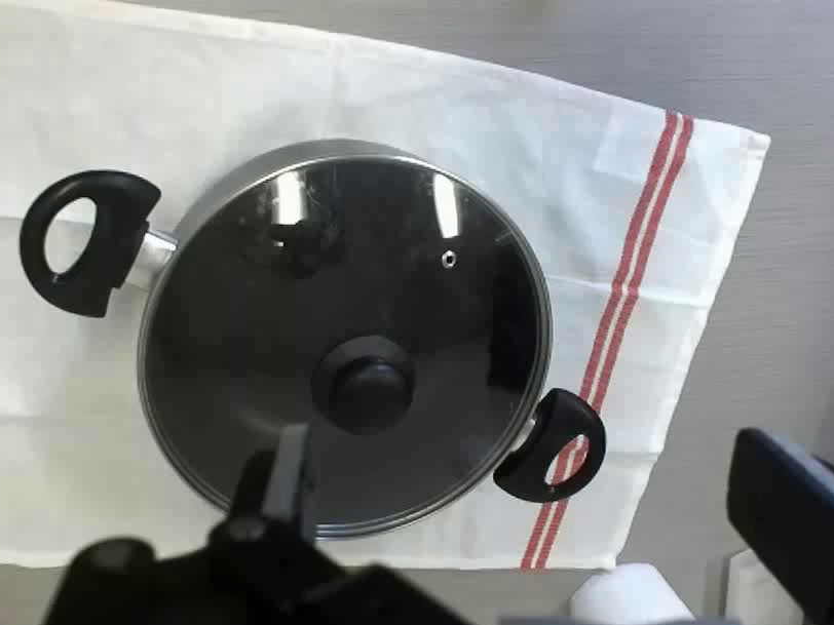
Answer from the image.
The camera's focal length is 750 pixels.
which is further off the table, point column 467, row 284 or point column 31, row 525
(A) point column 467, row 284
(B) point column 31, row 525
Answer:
(A) point column 467, row 284
